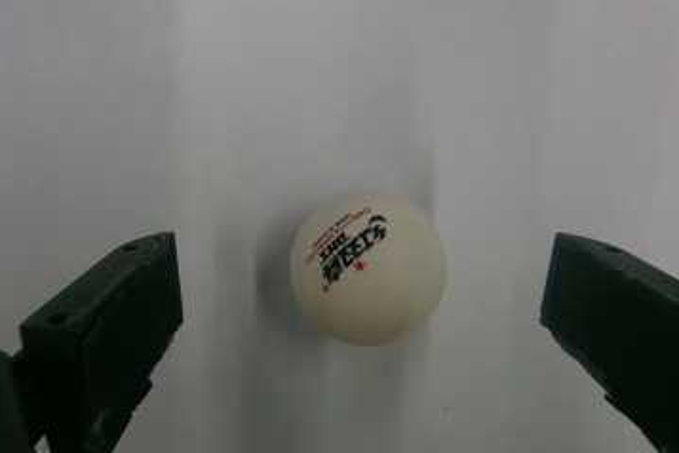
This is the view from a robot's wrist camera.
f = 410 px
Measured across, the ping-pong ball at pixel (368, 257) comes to 4 centimetres.
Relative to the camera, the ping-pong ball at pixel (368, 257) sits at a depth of 9 centimetres.
